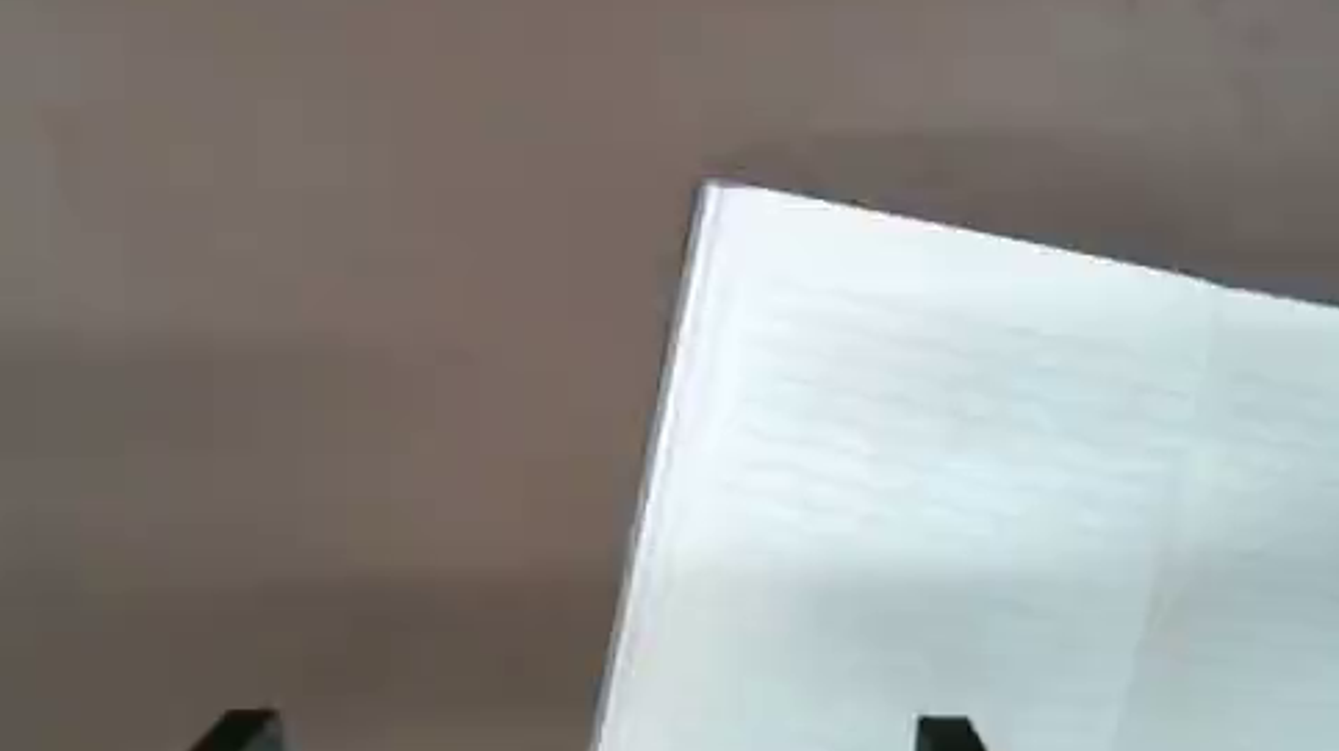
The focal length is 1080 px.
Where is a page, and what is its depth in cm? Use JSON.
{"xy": [924, 433], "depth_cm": 28.9}
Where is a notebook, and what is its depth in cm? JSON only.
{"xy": [1190, 533], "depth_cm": 29.8}
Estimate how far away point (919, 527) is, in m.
0.293
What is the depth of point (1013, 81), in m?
0.284
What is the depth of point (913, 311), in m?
0.283
